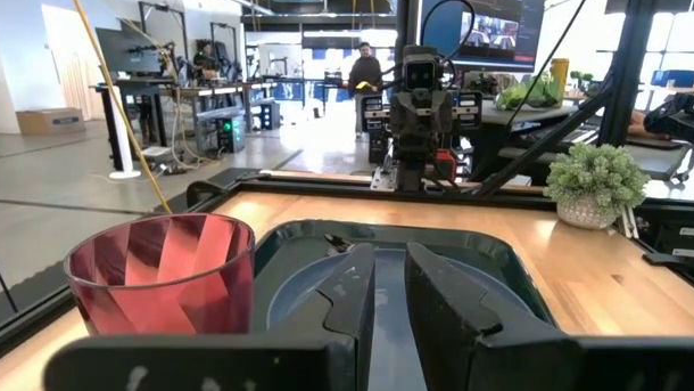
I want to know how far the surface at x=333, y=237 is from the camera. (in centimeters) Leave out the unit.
58.6
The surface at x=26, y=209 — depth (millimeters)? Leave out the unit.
2803
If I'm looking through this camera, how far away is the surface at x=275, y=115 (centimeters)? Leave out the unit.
562.7
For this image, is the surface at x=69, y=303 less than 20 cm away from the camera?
no
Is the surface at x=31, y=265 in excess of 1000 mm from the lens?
yes
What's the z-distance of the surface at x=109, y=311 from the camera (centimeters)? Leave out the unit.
15.5
